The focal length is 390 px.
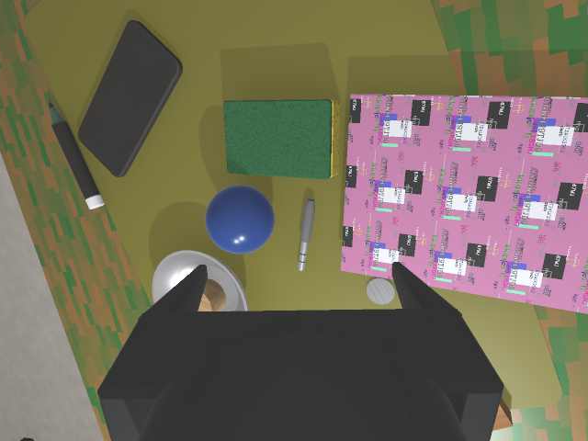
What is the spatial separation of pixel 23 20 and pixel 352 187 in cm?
40.3

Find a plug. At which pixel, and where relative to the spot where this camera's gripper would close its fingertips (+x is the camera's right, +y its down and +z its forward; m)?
(306,231), offset (0.009, -0.011, 0.179)

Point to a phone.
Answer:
(129, 98)

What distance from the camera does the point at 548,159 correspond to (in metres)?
0.256

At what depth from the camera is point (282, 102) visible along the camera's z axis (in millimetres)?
307

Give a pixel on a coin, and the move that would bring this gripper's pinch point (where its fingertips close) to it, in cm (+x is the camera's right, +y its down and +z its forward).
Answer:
(380, 290), offset (7.4, 4.0, 17.4)

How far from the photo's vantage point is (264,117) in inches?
12.46

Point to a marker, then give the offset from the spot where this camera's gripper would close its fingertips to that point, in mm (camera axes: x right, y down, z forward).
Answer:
(75,160), offset (-239, -87, 260)

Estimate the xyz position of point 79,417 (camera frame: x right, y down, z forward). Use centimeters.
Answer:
(-90.3, 83.1, 167.7)

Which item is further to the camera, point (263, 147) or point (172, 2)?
point (172, 2)

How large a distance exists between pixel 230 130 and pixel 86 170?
20.4cm

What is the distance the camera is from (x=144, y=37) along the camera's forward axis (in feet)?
1.196

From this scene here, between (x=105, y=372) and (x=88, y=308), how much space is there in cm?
9.4

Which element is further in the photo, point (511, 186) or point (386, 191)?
point (386, 191)

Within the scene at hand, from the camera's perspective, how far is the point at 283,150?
1.042ft

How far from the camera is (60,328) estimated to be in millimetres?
1567

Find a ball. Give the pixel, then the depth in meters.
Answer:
(240, 219), 0.319 meters

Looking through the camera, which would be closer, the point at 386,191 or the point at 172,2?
the point at 386,191

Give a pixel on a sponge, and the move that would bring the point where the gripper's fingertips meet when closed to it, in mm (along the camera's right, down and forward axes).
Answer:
[283,138], offset (-11, -87, 144)

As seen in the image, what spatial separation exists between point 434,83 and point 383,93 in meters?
0.037

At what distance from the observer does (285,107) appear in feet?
1.009

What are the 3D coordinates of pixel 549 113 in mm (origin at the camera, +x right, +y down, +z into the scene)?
(165, -69, 250)

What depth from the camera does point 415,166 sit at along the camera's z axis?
0.290 meters
